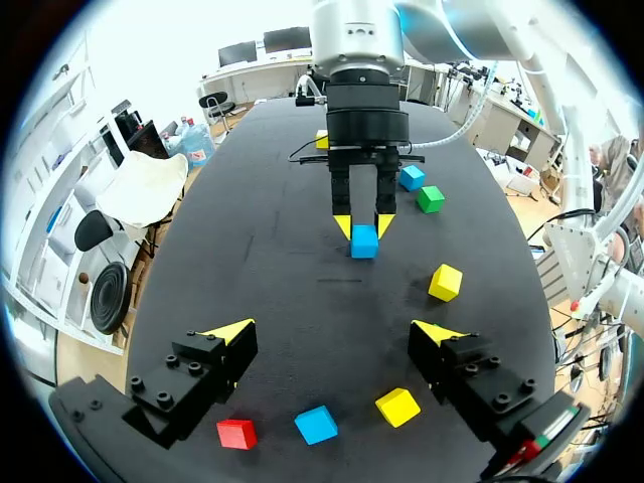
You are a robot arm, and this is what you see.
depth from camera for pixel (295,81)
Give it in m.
2.298 m.
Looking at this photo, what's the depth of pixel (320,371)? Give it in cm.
19.6 cm.
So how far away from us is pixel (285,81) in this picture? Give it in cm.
229.1 cm.
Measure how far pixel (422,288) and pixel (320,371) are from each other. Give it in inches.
6.2 in.
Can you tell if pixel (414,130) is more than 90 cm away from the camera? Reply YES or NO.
NO.
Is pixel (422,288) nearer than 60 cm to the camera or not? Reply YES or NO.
YES.
